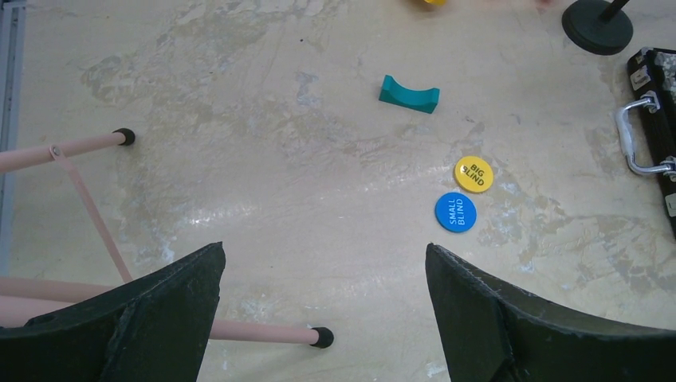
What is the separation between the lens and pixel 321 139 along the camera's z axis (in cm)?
43.4

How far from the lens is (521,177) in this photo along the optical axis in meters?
0.440

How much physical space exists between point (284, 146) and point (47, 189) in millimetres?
271

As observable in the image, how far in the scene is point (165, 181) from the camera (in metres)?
0.395

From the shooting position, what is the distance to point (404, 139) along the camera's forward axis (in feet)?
1.458

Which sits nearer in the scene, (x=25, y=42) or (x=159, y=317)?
(x=159, y=317)

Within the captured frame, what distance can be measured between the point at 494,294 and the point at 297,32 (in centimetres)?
49.3

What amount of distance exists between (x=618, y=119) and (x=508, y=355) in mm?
553

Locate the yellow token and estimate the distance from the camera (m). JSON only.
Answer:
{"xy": [473, 173], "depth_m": 0.431}

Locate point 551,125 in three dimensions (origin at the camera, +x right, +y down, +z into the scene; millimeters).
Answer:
(291, -96, 475)

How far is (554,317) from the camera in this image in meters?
0.075

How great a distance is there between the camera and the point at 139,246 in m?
0.367

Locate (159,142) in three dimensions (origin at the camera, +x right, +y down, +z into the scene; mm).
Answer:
(-224, -63, 413)

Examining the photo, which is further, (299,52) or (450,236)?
(299,52)

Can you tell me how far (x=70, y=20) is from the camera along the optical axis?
46.7 cm

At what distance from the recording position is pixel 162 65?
453mm

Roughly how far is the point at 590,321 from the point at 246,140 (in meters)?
0.403

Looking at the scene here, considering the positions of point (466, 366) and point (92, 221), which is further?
point (92, 221)

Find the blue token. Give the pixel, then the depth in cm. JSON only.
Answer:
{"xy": [454, 212], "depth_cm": 40.8}
